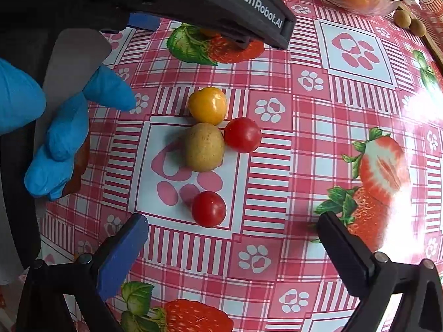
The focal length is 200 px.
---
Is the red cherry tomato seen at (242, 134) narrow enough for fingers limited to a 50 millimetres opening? yes
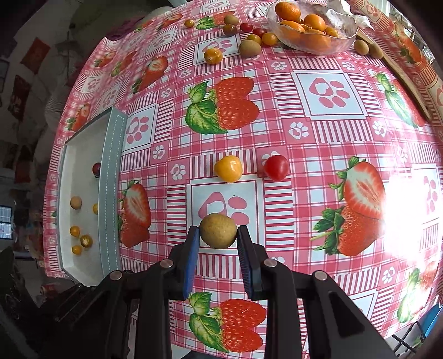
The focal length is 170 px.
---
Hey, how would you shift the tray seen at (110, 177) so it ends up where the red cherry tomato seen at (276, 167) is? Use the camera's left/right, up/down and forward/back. 192 millimetres right, 2 millimetres up and 72 millimetres back
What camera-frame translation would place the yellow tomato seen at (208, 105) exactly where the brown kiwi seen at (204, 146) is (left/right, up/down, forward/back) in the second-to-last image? 0 millimetres left, 25 millimetres down and 11 millimetres back
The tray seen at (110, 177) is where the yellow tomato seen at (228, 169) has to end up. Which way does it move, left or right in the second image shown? left
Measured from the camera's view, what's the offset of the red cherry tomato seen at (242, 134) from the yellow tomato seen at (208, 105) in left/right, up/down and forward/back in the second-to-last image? 19 millimetres right, 18 millimetres down and 5 millimetres back
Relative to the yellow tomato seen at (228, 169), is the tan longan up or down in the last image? down
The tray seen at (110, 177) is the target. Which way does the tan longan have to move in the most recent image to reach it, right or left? left
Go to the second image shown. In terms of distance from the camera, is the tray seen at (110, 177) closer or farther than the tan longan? farther
